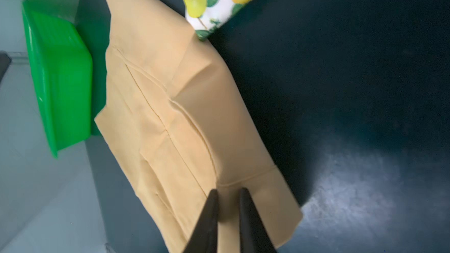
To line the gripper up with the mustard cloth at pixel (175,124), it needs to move 6 centimeters to the left.
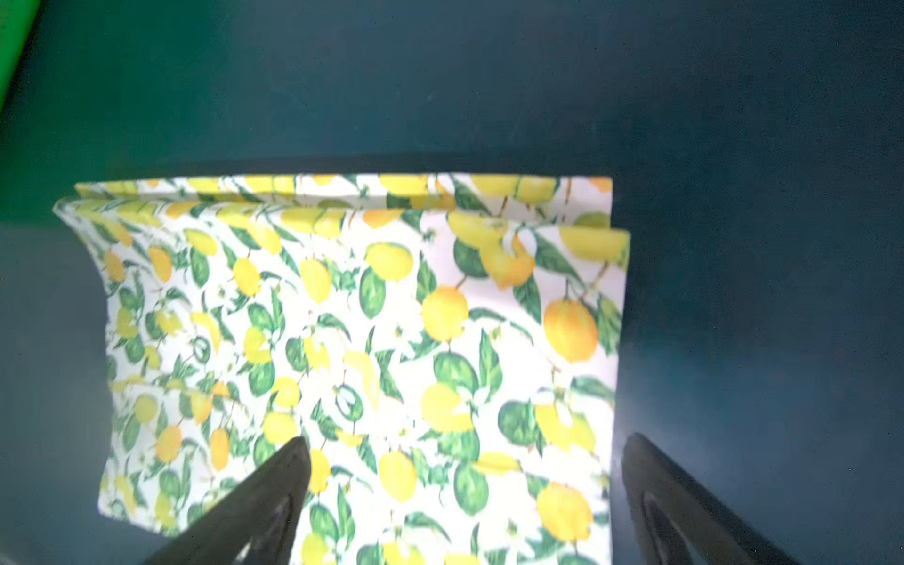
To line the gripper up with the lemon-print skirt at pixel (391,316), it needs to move 3 centimeters to the left.
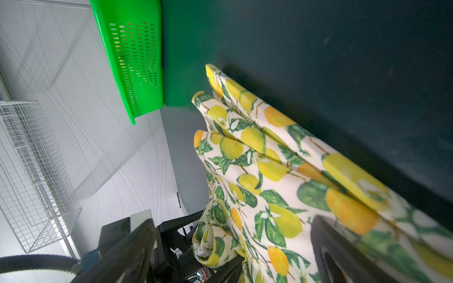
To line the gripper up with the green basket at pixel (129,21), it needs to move 16 centimeters to the left.
